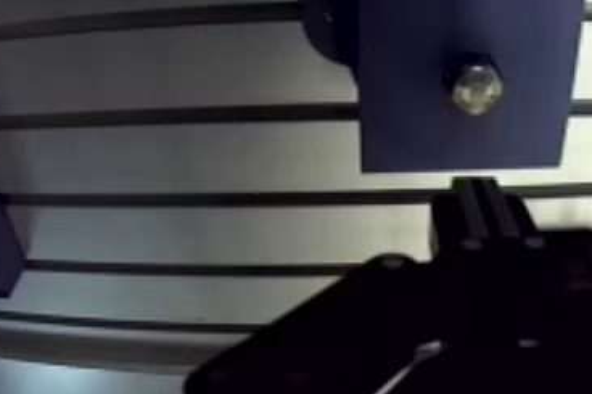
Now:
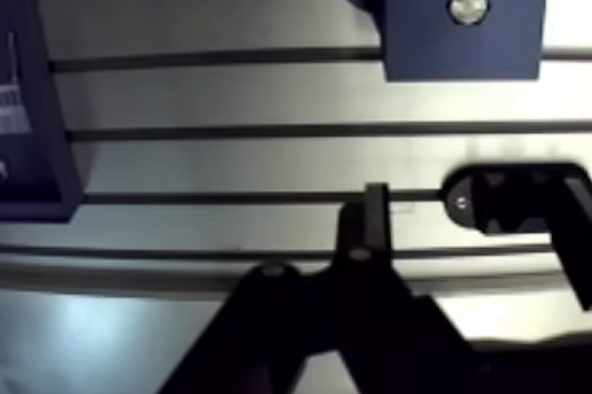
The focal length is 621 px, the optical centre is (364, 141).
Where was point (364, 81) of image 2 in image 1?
[338, 142]
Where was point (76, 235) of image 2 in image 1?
[23, 301]
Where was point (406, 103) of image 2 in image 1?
hidden
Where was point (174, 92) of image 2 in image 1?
[115, 155]
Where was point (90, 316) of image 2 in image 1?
[50, 383]
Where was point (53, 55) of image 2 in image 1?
out of view
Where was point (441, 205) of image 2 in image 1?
hidden
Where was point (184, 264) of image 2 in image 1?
[144, 333]
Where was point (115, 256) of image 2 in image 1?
[68, 322]
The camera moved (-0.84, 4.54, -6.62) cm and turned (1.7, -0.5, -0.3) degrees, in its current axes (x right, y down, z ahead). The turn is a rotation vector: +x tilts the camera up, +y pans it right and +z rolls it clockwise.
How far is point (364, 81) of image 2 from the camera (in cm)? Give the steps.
In image 1: (338, 142)
Lens distortion: small
Corrected for the turn = (338, 142) rotated by (-1.7, 0.5, 0.3) degrees = (343, 160)
Shift in y = 160 - 81 = 79 px
Pixels from centre = 160 - 141 = 19 px
Depth = (focal length * move down - pixels from centre * move ahead) / shift = (621 * 4.54 - 19 * (-6.62)) / 79 = (2819.34 - (-125.78)) / 79 = 2945.12 / 79 = 37.3 cm
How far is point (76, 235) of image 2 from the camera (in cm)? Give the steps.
In image 1: (23, 301)
Lens distortion: too large to triangulate
Depth: about 41.7 cm
